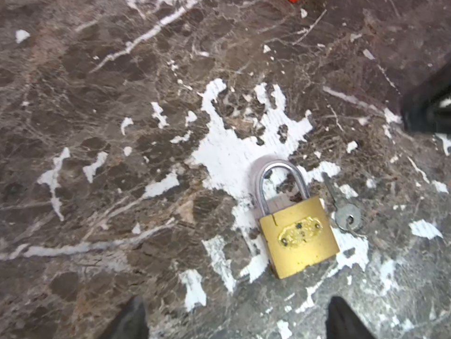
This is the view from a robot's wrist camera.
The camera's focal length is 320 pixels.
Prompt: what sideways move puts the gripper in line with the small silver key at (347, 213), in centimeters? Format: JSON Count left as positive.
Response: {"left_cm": -9.0}

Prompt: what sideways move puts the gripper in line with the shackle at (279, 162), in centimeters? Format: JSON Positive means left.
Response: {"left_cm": -3.6}

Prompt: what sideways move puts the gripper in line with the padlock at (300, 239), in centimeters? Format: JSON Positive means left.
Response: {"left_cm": -4.7}

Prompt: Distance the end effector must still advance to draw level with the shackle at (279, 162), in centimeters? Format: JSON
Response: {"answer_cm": 13.7}

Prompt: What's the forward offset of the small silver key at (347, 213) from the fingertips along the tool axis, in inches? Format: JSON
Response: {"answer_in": 5.0}

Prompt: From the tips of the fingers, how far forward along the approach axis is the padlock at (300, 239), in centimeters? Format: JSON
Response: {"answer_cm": 9.9}

